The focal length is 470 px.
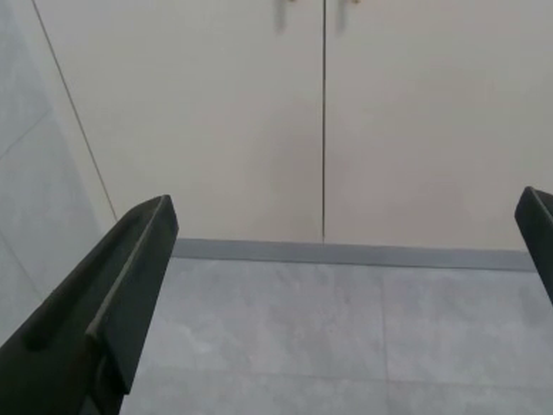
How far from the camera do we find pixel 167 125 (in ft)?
2.547

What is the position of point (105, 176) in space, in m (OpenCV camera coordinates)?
(-0.306, -0.054, 0.864)

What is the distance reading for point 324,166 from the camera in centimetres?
79.7

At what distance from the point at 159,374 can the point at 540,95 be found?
2.589ft

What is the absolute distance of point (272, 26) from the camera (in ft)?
2.117

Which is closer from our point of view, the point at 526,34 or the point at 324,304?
the point at 526,34

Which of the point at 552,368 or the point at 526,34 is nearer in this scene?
the point at 526,34

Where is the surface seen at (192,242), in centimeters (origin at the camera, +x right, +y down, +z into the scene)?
(-18.4, 7.8, 104.2)

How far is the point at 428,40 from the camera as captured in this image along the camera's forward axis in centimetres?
62.7

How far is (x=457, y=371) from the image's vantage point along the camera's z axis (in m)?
0.808

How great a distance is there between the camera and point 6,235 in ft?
2.237

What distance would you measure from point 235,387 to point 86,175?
1.526ft

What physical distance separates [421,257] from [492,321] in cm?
19.6

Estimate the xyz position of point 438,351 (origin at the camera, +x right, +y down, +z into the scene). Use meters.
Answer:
(0.305, 0.272, 0.842)

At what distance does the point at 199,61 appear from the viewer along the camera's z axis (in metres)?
0.694

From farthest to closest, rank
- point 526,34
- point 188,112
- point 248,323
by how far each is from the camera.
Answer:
point 248,323, point 188,112, point 526,34

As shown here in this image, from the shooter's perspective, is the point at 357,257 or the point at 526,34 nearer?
the point at 526,34

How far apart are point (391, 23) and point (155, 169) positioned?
465 millimetres

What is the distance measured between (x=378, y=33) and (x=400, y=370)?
57.3cm

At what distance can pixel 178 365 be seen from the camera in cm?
86.9

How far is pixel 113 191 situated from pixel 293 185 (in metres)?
0.337

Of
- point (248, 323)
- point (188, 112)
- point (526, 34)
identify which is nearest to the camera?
point (526, 34)

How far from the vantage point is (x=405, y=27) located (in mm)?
621
